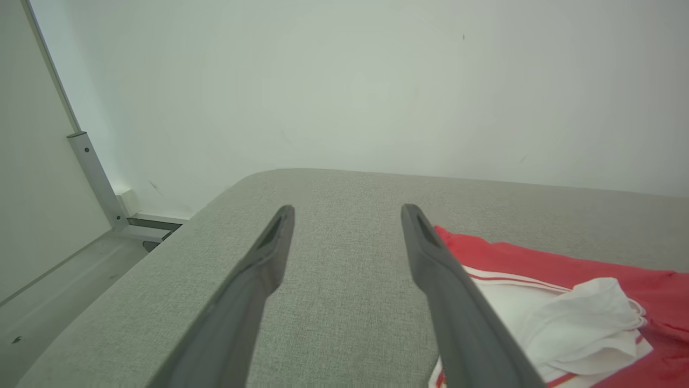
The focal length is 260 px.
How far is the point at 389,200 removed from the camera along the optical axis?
39.7 cm

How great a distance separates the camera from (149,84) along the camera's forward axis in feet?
2.19

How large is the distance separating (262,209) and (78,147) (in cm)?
61.6

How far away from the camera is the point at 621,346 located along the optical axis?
161mm

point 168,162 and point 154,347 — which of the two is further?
point 168,162

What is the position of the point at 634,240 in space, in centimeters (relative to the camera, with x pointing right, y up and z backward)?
(36.3, -4.3, -31.1)

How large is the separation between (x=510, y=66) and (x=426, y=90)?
6.81 inches

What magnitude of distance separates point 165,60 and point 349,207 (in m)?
0.63

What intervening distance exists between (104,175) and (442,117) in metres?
0.92

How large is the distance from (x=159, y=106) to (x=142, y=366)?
71.8 cm

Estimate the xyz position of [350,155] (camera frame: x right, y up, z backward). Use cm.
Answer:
(1.3, 12.9, -67.5)

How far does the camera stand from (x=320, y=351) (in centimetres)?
20.8

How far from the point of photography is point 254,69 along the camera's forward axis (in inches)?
23.97

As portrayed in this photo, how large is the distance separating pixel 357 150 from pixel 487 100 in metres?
0.31

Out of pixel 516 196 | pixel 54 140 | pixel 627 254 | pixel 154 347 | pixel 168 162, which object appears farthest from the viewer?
pixel 168 162

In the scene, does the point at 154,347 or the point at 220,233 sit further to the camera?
the point at 220,233

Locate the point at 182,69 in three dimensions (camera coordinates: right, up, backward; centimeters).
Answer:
(-40.4, 33.7, -63.6)

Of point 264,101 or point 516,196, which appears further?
point 264,101

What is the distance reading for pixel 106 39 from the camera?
0.63 meters

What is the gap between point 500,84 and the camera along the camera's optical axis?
0.55 meters

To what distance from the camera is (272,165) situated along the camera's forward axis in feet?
2.36

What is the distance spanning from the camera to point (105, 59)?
0.65 meters

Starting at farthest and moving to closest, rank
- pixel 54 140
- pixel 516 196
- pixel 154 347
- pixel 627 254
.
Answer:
pixel 54 140 > pixel 516 196 > pixel 627 254 > pixel 154 347
